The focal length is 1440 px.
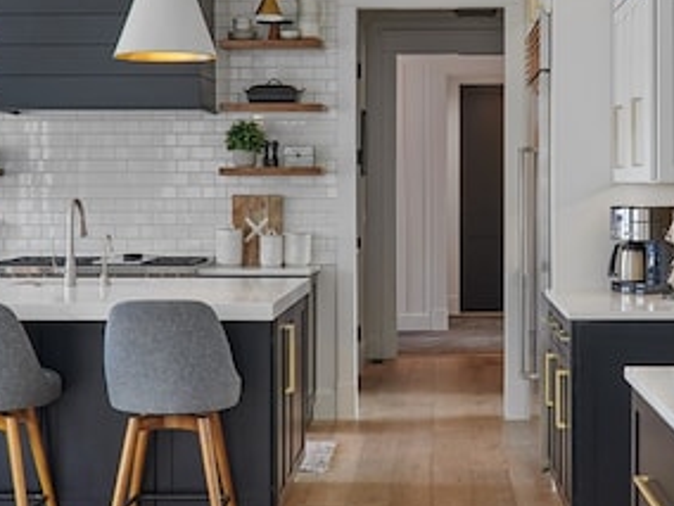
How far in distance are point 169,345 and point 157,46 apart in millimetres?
1543

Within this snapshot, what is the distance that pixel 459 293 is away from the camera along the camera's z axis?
14.3 m

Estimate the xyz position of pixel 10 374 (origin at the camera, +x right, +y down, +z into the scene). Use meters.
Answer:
(-1.06, 0.39, 4.84)

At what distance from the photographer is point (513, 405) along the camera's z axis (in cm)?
808

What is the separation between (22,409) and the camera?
4.92 m

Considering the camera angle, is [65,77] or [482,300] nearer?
[65,77]

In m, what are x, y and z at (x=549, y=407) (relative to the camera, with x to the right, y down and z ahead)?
(0.87, 0.63, 5.85)

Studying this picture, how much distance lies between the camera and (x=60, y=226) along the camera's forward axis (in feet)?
27.6

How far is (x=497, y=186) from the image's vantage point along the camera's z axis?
47.1 feet

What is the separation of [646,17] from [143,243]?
12.8 ft

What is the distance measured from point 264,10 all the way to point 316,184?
1028 millimetres

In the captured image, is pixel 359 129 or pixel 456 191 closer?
pixel 359 129

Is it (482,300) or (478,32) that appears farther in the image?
(482,300)

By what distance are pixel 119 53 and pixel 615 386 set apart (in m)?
2.45

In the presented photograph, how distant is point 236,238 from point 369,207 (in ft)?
6.51

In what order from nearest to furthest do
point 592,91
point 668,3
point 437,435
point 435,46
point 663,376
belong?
point 663,376
point 668,3
point 592,91
point 437,435
point 435,46

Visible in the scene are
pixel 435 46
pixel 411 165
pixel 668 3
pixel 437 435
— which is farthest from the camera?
pixel 411 165

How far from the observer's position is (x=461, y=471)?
6.55 m

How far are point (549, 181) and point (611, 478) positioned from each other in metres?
1.81

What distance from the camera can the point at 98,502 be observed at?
527cm

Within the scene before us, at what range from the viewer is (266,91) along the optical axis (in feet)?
26.7

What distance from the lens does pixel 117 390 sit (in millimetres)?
4843

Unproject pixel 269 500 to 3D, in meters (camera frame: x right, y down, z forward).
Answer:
(-0.24, 0.89, 5.24)
